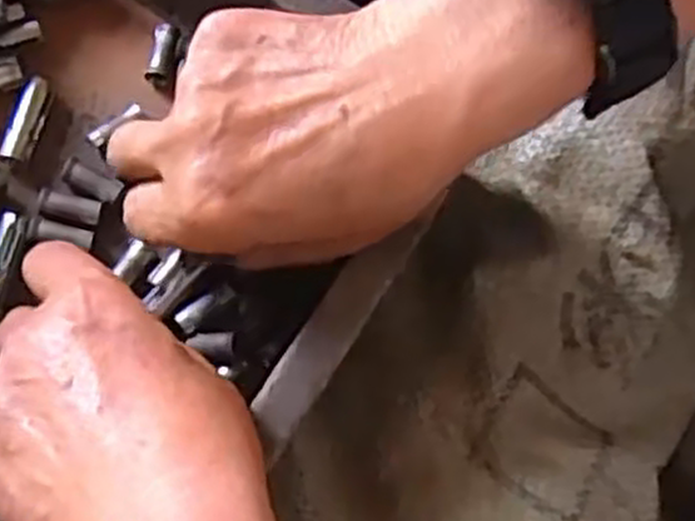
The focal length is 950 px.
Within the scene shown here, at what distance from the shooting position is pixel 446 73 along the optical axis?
28.0 centimetres

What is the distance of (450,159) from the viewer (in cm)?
28.8

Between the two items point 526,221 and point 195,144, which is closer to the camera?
point 195,144

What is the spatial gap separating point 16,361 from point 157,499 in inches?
2.56

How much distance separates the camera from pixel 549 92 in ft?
0.930

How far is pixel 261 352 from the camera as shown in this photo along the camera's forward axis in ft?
1.169

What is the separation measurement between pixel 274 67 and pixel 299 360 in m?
0.094

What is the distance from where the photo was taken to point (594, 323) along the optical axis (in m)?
0.389

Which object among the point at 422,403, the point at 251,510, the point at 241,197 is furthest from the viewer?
the point at 422,403

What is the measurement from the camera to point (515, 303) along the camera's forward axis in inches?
15.11

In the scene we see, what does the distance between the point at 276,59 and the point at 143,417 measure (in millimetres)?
116

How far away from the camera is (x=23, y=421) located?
0.264 metres

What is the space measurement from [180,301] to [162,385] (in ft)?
0.316

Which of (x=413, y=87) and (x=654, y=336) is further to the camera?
(x=654, y=336)

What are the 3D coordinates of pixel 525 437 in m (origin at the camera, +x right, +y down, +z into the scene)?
(0.064, 0.065, 0.365)

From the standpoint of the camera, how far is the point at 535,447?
0.365 metres

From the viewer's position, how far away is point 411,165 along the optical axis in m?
0.286

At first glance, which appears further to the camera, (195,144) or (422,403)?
(422,403)

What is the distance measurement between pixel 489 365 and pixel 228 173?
144 mm

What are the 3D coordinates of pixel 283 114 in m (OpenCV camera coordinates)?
(-0.019, -0.044, 0.284)

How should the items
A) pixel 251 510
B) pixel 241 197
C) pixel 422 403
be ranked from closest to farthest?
1. pixel 251 510
2. pixel 241 197
3. pixel 422 403

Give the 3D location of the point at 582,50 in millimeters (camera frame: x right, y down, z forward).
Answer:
(66, -60, 280)

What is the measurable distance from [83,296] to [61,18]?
16.1cm
